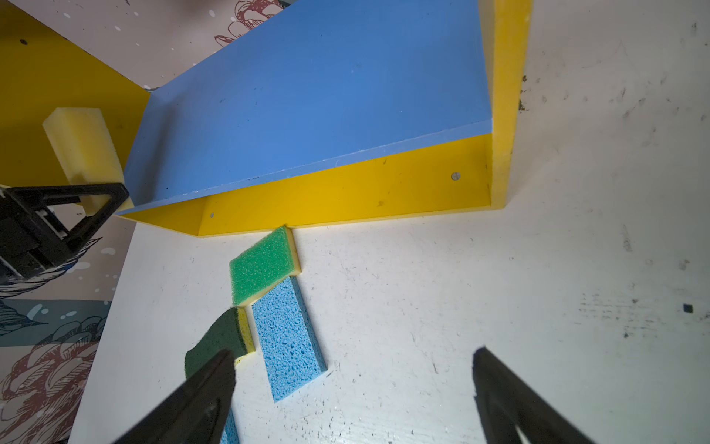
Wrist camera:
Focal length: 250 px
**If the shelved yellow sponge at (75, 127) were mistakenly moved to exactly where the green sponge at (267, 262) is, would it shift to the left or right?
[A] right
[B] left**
A

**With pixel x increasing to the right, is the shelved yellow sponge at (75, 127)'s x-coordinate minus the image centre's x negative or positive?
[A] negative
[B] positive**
A

